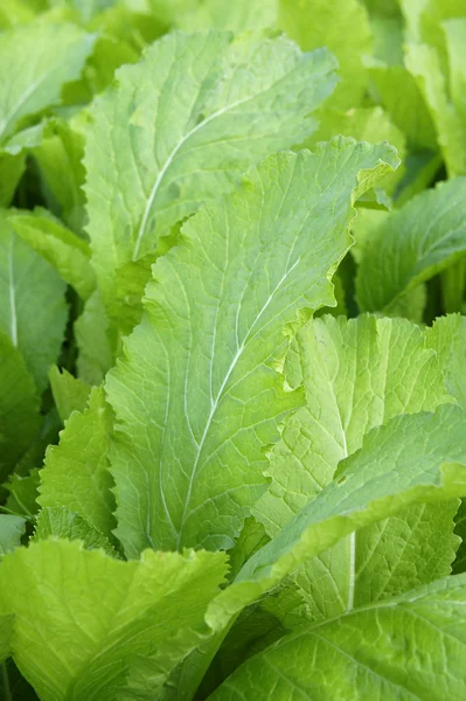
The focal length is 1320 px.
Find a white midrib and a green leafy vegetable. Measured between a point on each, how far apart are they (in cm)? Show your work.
White midrib: pixel (221, 395), depth ≈ 69.6 cm
Green leafy vegetable: pixel (225, 346), depth ≈ 70.3 cm
Difference in the image plane ≈ 2.6 cm
Depth difference = 70.3 - 69.6 = 0.7 cm
Straight-line distance = √(difference in the image plane² + depth difference²) = √(2.6² + 0.7²) = 2.7 cm
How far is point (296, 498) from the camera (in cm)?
69.2
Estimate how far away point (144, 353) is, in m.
0.721
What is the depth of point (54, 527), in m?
0.661
